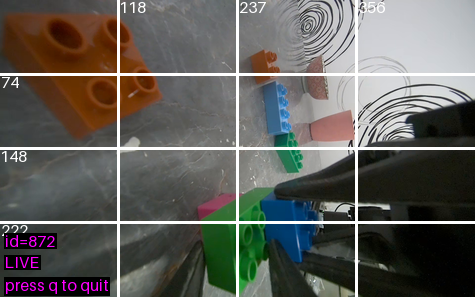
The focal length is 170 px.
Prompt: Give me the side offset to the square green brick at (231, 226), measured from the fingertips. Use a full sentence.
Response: With respect to the gripper tips, the lateral displacement of the square green brick at (231, 226) is 0.2 cm to the left.

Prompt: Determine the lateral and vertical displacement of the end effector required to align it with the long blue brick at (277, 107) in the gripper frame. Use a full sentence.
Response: For a straight-on approach to the long blue brick at (277, 107), shift the end effector 5.5 cm to the right and 3.6 cm up.

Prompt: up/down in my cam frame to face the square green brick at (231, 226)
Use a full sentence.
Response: In the camera picture, the vertical way to aim at the square green brick at (231, 226) is up.

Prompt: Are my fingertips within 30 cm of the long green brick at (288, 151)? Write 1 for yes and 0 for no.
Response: 1

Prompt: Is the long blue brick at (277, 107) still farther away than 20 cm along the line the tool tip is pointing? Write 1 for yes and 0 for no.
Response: 0

